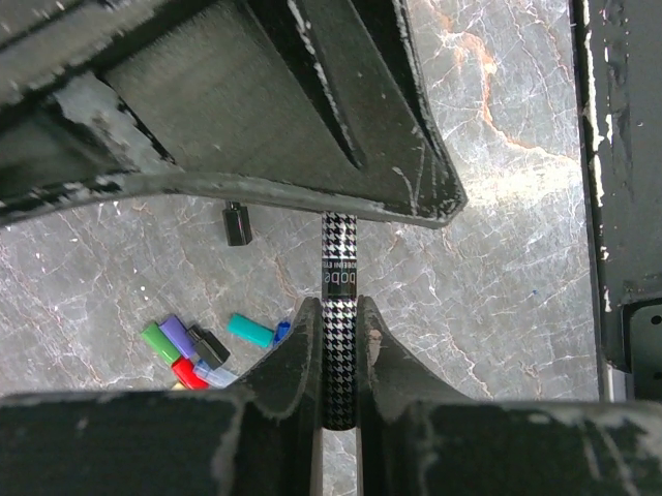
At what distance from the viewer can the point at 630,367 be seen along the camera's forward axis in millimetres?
278

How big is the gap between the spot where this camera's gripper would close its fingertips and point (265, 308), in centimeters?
16.5

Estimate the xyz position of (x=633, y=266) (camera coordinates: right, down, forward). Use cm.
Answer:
(18.2, 1.1, 26.1)

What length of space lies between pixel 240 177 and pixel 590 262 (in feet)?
0.824

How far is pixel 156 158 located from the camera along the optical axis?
0.072 metres

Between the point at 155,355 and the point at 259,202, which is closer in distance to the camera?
the point at 259,202

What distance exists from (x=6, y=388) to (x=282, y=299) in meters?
0.244

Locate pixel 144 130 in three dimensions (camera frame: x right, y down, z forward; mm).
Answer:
(-30, -19, 74)

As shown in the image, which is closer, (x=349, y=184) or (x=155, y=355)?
(x=349, y=184)

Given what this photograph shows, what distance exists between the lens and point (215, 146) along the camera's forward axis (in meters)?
0.085

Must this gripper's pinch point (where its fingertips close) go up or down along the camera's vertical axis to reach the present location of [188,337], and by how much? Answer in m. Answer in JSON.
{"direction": "down", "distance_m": 0.043}

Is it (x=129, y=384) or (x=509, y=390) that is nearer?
(x=509, y=390)

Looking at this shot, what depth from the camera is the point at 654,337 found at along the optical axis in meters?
0.268

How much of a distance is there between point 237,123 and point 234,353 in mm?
259

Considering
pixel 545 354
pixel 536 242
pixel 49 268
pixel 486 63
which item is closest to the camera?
pixel 486 63

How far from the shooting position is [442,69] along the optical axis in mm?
244

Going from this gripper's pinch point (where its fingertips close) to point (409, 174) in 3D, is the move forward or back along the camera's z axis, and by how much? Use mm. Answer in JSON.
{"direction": "back", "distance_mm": 41}

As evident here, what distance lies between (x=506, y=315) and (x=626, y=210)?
9.3cm

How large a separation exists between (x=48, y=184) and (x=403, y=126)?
73 mm

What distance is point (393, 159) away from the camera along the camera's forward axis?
0.346 ft

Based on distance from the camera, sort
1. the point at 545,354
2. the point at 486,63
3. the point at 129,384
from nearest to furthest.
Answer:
the point at 486,63
the point at 545,354
the point at 129,384

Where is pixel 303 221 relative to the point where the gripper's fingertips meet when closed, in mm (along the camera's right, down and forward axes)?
(-21, -36, 133)

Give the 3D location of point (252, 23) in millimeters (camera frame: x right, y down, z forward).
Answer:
(-15, -43, 85)

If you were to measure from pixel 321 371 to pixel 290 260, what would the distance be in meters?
0.209

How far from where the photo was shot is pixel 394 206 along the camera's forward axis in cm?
10.7

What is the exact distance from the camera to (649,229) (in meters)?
0.252

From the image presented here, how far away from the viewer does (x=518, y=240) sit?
26.7cm
